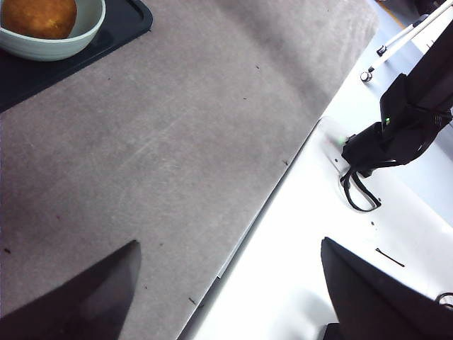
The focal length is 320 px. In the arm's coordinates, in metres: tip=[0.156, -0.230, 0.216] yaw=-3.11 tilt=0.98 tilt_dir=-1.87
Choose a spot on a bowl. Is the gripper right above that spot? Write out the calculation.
Bowl: pixel (64, 45)
Where the gripper would land: (133, 313)
Offset right in the image ~ -0.107 m
Offset up in the image ~ 0.212 m
Image right, in the arm's axes = (cos(yaw), sin(yaw)) = (cos(-3.11), sin(-3.11)) = (-1.000, -0.032)
Image up, in the arm's axes = (-sin(yaw), cos(yaw)) = (0.032, -1.000)
Move = offset right * image right + offset up * image up = -0.107 * (-1.000, -0.032) + 0.212 * (0.032, -1.000) = (0.114, -0.209) m
New position = tip + move = (0.156, -0.230) + (0.114, -0.209) = (0.270, -0.439) m
Length of the move = sqrt(0.114**2 + (-0.209)**2) = 0.238 m
Lined up (within 0.02 m)? 0.238 >= 0.02, so no
